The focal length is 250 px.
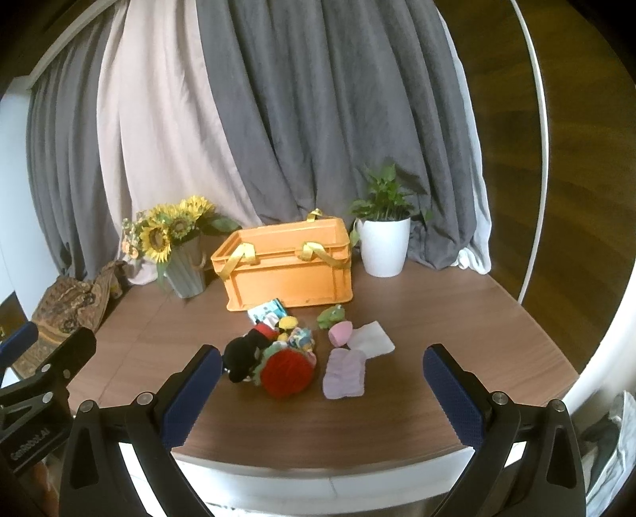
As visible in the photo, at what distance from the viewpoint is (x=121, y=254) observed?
0.70 meters

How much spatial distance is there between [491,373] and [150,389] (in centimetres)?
60.9

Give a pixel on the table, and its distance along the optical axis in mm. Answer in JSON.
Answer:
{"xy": [437, 318], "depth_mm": 453}

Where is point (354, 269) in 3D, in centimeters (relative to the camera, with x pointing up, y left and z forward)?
(1.3, -9.1, 67.4)

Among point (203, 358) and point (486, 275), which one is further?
point (486, 275)

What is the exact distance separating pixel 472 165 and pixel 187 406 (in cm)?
67.8

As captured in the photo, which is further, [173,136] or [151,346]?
[173,136]

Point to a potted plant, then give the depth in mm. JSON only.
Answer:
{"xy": [384, 243], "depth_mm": 563}

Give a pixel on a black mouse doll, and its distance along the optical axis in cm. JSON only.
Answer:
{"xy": [243, 352], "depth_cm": 37.3}

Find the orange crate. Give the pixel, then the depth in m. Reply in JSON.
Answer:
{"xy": [286, 271], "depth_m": 0.499}

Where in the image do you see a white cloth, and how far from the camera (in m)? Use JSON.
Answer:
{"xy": [372, 338], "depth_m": 0.423}

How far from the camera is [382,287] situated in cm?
57.8

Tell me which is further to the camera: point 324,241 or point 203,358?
point 324,241

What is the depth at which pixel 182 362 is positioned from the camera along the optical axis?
408 millimetres

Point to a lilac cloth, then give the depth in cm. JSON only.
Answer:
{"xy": [345, 374], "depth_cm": 31.7}

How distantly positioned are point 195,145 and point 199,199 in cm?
16.4

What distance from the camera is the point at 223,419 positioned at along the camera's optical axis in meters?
0.30

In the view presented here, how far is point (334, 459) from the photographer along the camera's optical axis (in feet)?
0.79

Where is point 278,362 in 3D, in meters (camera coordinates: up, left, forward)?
(-0.126, 0.063, 0.330)

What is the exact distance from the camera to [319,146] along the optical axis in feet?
1.86

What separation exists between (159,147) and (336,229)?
1.929 feet

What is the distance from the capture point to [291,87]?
52.3cm

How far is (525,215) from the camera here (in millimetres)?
390
